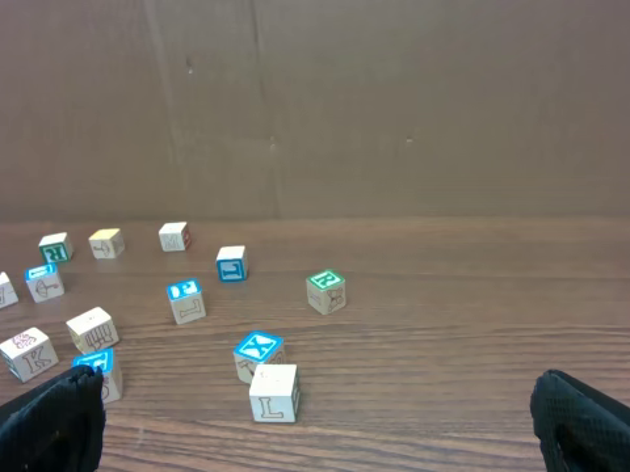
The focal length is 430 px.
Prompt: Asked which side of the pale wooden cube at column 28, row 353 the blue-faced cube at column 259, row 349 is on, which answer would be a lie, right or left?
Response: left

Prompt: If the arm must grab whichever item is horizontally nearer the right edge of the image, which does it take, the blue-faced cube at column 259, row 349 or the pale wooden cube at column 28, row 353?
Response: the blue-faced cube

